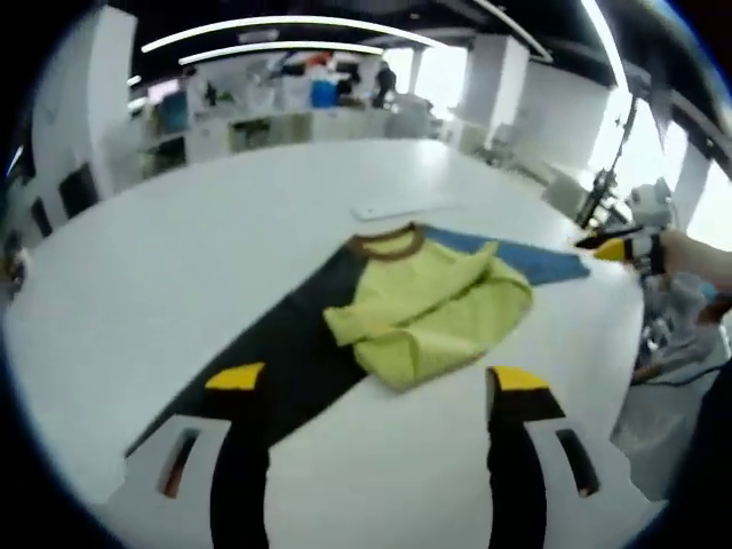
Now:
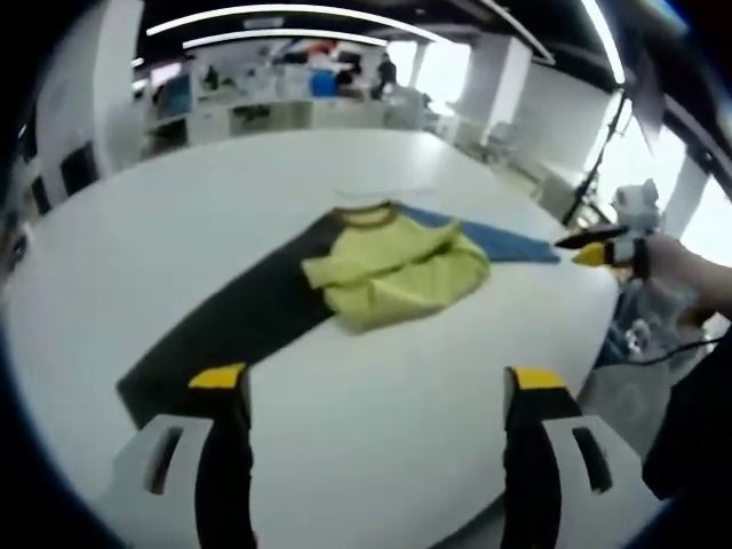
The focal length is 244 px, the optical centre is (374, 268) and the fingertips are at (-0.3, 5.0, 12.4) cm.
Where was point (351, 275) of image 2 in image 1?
[383, 324]
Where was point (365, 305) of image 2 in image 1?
[403, 361]
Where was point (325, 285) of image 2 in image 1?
[354, 340]
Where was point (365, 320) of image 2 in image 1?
[405, 380]
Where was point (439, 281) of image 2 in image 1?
[482, 320]
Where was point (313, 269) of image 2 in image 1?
[339, 321]
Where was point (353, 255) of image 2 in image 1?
[383, 297]
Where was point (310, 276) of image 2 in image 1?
[335, 330]
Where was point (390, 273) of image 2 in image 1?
[426, 316]
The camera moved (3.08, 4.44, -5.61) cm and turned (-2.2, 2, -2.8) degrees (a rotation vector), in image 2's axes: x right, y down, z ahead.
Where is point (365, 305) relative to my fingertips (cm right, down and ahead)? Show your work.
Match in image 1: (403, 361)
Lens distortion: too large to triangulate
Depth ~ 29.7 cm
Right of the camera = (x - centre x) * depth / focal length = (365 - 374) * 29.7 / 244 = -1.1 cm
Down from the camera = (y - centre y) * depth / focal length = (305 - 268) * 29.7 / 244 = 4.5 cm
From the fingertips = (right, down, depth) - fingertips = (-1.1, 4.5, 29.7) - (-0.3, 5.0, 12.4) = (-0.8, -0.5, 17.3) cm
Would the fingertips close on that exact spot? no
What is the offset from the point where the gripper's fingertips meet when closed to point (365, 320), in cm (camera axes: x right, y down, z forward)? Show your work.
Match in image 1: (405, 380)
Lens distortion: too large to triangulate
Depth ~ 29.4 cm
Right of the camera = (x - centre x) * depth / focal length = (365 - 374) * 29.4 / 244 = -1.1 cm
Down from the camera = (y - centre y) * depth / focal length = (320 - 268) * 29.4 / 244 = 6.3 cm
From the fingertips = (right, down, depth) - fingertips = (-1.1, 6.3, 29.4) - (-0.3, 5.0, 12.4) = (-0.8, 1.3, 17.0) cm
Would the fingertips close on that exact spot? no
